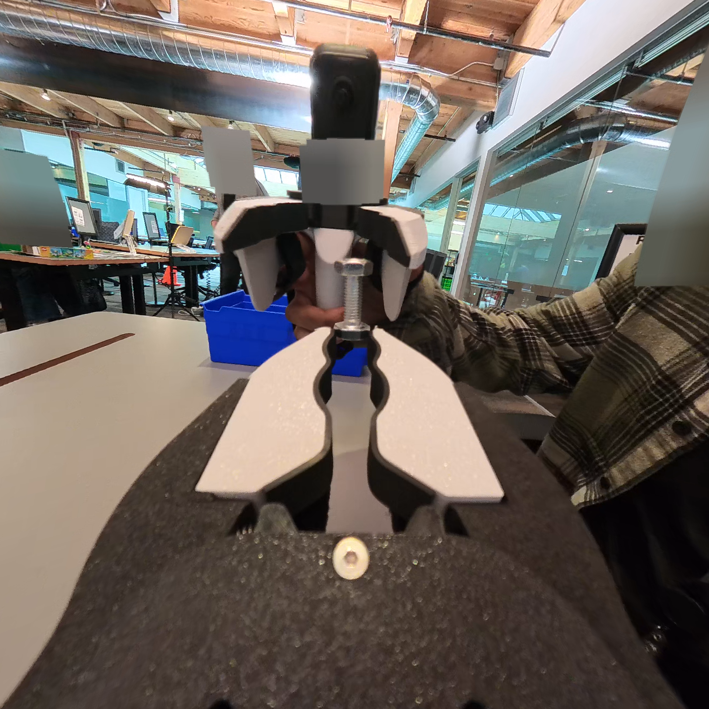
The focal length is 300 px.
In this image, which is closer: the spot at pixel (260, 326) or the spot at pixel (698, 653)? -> The spot at pixel (698, 653), it seems.
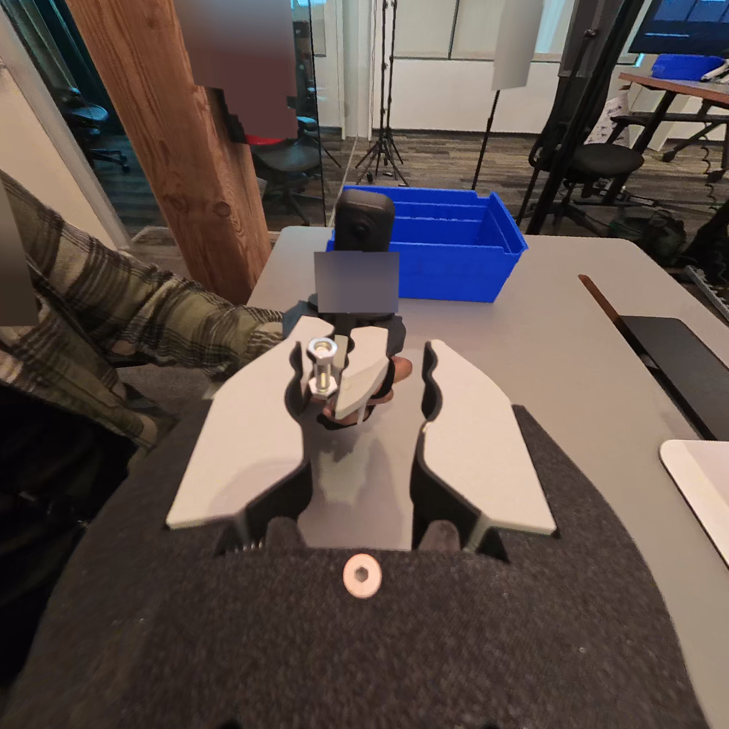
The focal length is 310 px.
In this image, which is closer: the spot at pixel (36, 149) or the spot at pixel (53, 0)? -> The spot at pixel (36, 149), it seems.
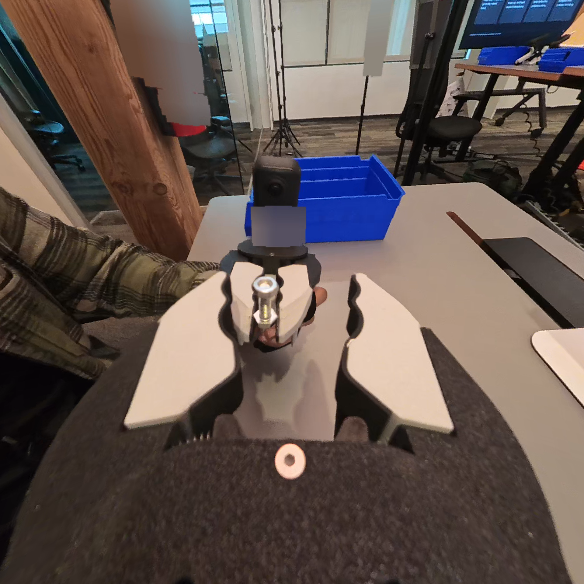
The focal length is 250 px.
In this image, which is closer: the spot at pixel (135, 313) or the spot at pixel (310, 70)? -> The spot at pixel (135, 313), it seems.
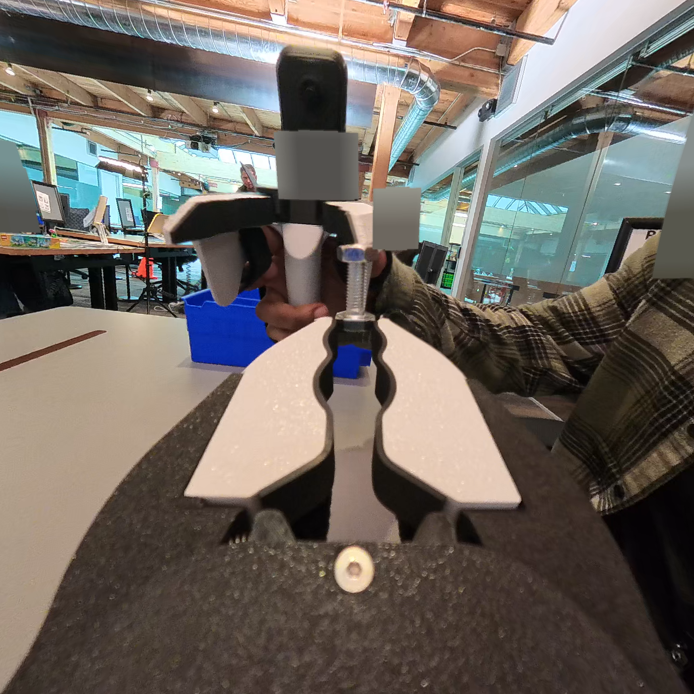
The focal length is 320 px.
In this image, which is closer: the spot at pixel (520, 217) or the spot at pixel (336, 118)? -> The spot at pixel (336, 118), it seems.
